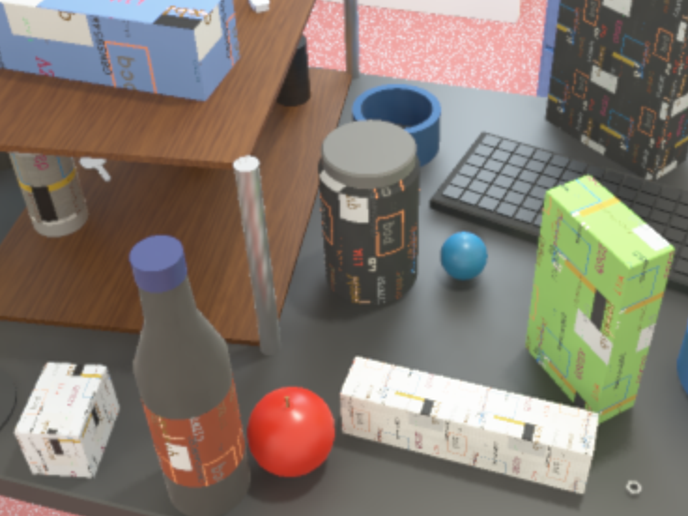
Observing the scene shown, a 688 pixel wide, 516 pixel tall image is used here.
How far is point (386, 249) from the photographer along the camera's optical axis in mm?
760

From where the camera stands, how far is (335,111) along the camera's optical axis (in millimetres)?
1020

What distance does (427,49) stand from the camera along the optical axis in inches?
93.66

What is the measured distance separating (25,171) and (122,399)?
0.23 metres

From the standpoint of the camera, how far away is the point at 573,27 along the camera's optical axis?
903 millimetres

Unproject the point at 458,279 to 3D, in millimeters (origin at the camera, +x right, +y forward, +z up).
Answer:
(104, 820, -19)

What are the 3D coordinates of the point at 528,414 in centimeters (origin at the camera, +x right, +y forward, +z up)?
(13.2, 66.0, -11.2)

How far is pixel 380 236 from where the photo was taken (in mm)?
748

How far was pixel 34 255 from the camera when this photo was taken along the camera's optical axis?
2.842ft

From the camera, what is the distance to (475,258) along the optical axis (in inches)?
31.50

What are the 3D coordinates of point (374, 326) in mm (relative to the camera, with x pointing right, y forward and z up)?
(27, 792, -58)

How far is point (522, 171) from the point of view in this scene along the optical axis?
3.008 ft

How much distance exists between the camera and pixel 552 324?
711 millimetres

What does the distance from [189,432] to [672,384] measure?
1.271ft
